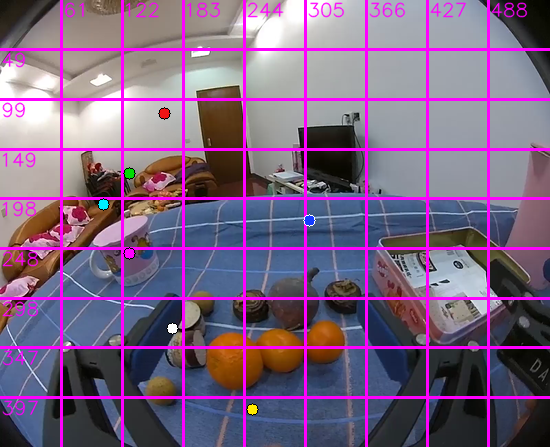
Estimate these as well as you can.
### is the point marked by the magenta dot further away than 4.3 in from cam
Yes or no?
Yes.

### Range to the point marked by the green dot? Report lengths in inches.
134.0

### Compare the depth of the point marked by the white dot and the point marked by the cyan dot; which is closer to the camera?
point marked by the white dot

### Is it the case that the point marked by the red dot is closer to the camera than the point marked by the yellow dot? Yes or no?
No.

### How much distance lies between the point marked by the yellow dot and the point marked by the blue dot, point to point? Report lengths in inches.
10.1

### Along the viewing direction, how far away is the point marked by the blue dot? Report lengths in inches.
12.3

